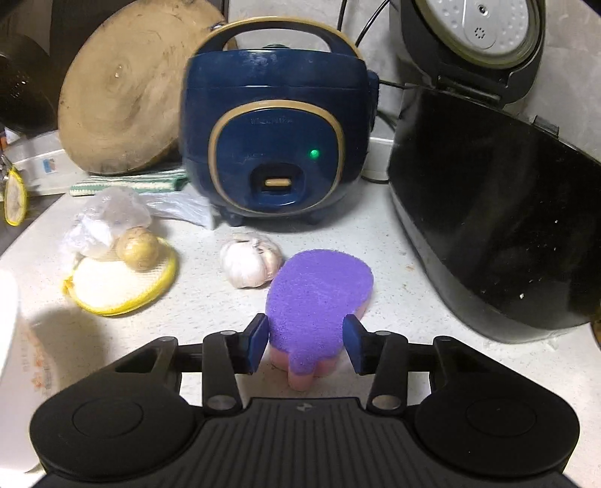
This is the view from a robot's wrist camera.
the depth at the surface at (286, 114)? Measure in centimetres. About 20.0 centimetres.
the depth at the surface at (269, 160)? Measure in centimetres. About 22.2 centimetres.
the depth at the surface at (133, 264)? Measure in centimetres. About 20.4 centimetres.
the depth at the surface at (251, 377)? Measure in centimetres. About 16.8 centimetres.
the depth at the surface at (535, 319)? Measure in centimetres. About 15.0 centimetres.
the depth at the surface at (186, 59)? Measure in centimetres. About 30.8 centimetres.
